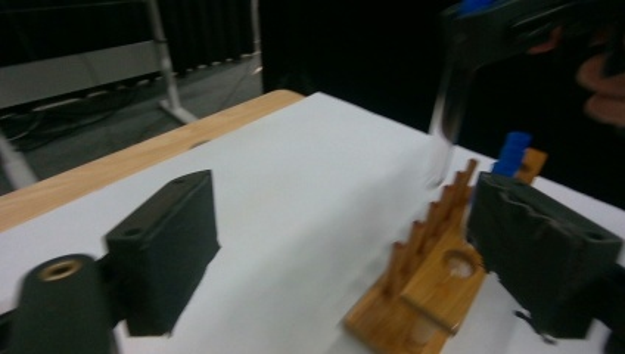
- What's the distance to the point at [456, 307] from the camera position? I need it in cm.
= 18.3
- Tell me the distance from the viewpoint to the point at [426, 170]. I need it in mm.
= 436
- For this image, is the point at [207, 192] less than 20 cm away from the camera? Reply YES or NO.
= YES
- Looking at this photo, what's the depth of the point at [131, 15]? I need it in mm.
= 1799
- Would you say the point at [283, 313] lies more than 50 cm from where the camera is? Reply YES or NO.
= NO
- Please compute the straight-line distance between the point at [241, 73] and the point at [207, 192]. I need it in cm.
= 244.3
